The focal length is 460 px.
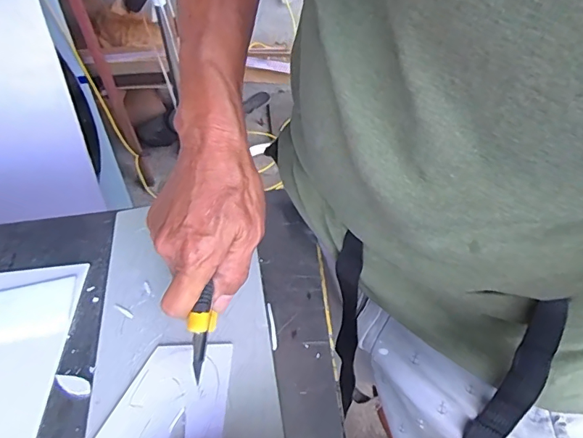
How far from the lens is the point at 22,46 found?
3.529ft

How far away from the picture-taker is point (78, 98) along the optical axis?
1.21m

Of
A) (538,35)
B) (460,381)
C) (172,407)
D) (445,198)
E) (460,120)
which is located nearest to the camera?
(538,35)

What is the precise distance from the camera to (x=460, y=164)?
8.81 inches

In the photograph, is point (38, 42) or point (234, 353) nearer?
point (234, 353)

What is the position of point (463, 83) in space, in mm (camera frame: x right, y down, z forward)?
(71, -56, 191)

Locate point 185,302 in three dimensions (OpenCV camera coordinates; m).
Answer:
(-0.073, 0.057, 0.317)

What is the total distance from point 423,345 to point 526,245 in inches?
7.18

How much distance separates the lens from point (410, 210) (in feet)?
0.81

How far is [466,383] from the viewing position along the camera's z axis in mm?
375

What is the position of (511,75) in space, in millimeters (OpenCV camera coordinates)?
(80, -52, 169)

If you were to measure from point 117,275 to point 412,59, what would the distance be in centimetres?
32.8

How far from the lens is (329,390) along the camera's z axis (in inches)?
13.27

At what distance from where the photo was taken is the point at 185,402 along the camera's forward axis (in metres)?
0.33

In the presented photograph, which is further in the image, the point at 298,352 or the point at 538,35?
the point at 298,352

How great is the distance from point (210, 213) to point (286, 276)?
0.12m

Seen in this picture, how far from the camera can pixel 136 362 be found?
1.181 feet

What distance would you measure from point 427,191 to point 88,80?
1.29 meters

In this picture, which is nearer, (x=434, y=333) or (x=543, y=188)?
(x=543, y=188)

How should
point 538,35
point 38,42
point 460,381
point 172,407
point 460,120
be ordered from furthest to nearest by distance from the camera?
point 38,42 → point 460,381 → point 172,407 → point 460,120 → point 538,35

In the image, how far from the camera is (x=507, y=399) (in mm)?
328

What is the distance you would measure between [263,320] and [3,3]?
1048 mm

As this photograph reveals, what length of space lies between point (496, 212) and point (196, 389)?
0.792ft
